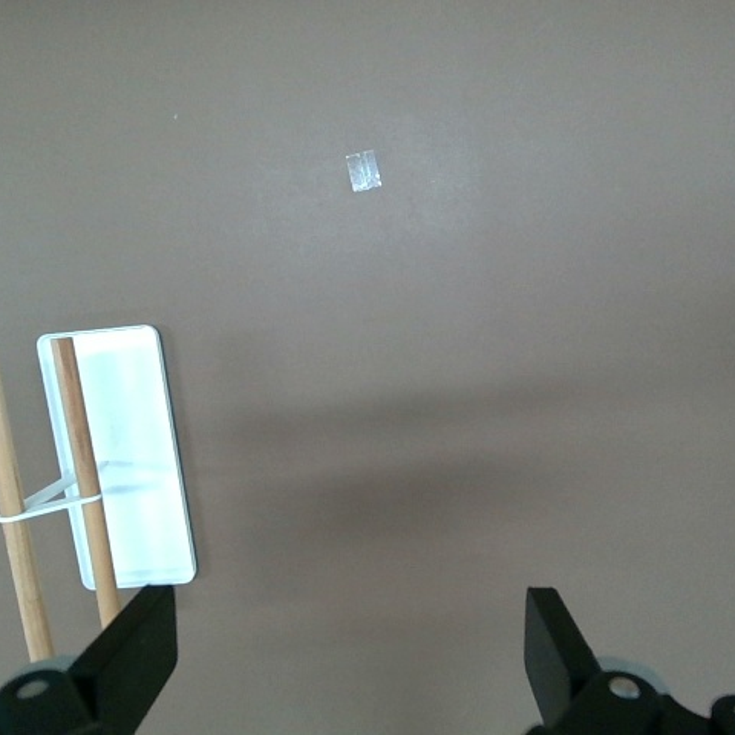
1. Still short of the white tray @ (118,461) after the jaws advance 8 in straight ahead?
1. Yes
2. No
1.
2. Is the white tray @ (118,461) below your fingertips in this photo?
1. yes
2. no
2.
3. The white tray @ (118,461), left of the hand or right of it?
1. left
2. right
1.
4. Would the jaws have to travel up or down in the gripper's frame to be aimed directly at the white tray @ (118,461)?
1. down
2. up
1.
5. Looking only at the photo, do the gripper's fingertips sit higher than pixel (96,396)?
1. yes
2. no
2.
